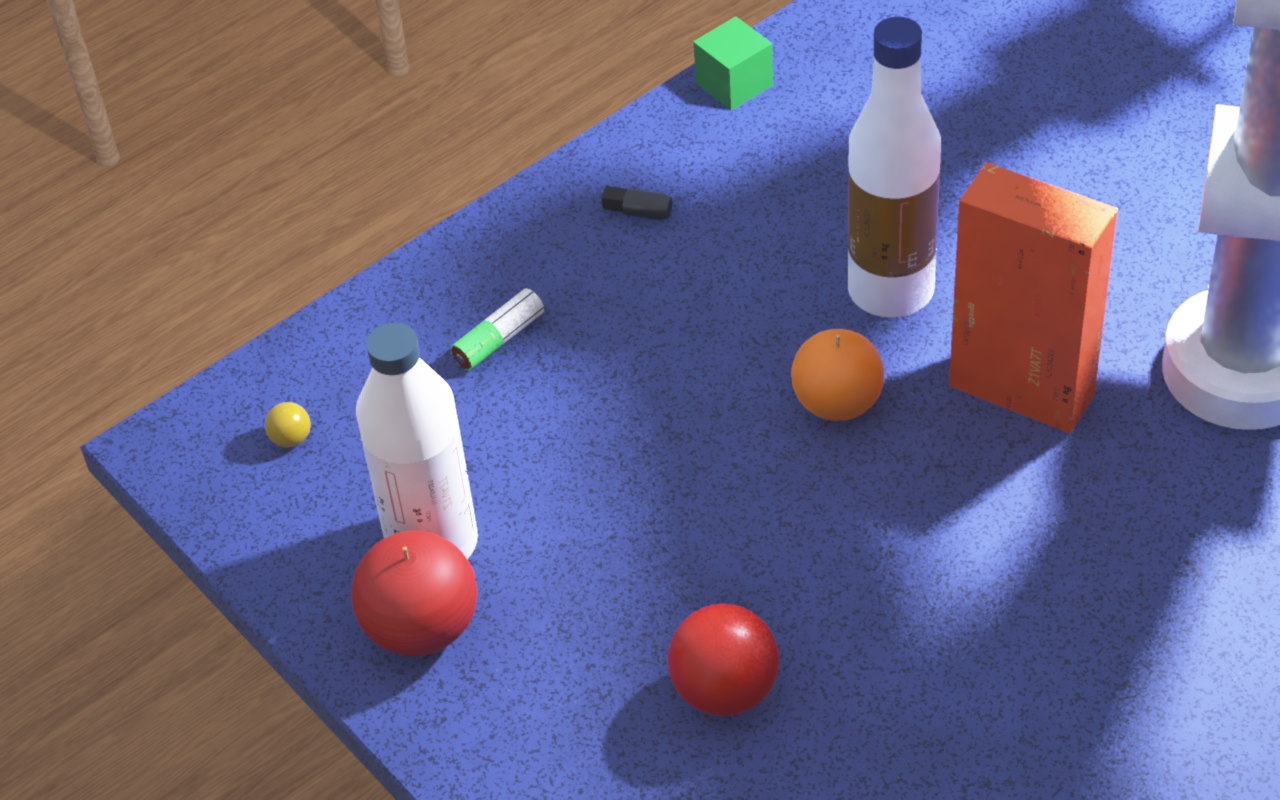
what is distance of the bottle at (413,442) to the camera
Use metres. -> 1.48
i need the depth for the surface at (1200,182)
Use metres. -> 1.77
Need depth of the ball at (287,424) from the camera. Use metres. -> 1.63
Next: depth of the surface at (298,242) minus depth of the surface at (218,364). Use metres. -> 1.24
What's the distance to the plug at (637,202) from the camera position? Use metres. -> 1.76
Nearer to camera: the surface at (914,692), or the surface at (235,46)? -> surface at (914,692)
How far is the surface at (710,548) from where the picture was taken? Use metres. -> 1.58
